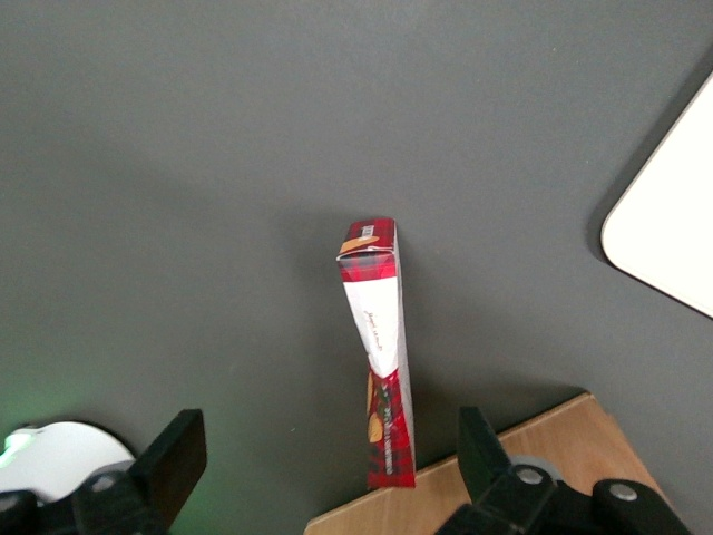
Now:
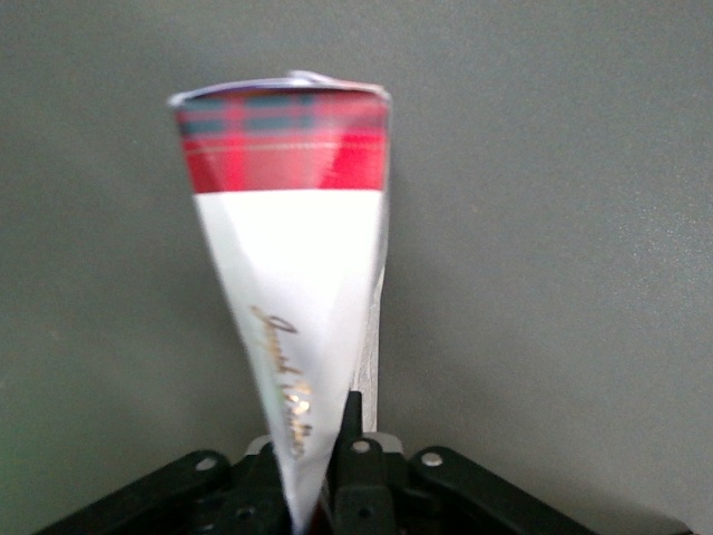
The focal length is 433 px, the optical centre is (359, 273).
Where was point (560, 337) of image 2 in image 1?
[491, 302]
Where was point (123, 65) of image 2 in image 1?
[272, 220]
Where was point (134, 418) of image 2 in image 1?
[296, 374]
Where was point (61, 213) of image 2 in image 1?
[253, 285]
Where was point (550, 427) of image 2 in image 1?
[498, 347]
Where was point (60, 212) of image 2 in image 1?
[252, 285]
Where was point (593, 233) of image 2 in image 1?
[494, 252]
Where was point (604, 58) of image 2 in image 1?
[478, 179]
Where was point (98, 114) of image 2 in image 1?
[264, 241]
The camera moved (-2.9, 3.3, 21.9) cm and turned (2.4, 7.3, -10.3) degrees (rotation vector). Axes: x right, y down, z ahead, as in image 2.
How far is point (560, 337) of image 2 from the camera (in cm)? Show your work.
Match in image 1: (491, 302)
Lens distortion: small
Corrected for the turn = (491, 302) rotated by (-2.4, -7.3, 10.3) degrees = (425, 337)
Shift in x = 425 − 560 = -135 px
Pixels from centre = 425 − 359 = 66 px
Depth = (focal length × move right − pixels from centre × move ahead) / shift = (433 × (-2.9) − 66 × 21.9) / (-135) = (-1255.7 − 1445.4) / (-135) = -2701.1 / (-135) = 20.0 cm
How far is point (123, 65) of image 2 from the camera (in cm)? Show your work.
Match in image 1: (272, 220)
Lens distortion: small
Corrected for the turn = (272, 220) rotated by (-2.4, -7.3, 10.3) degrees = (223, 217)
Shift in y = 217 − 65 = 152 px
Pixels from centre = 217 − 273 = -56 px
Depth = (focal length × move down − pixels from centre × move ahead) / shift = (433 × 3.3 − (-56) × 21.9) / 152 = (1428.9 − (-1226.4)) / 152 = 2655.3 / 152 = 17.5 cm
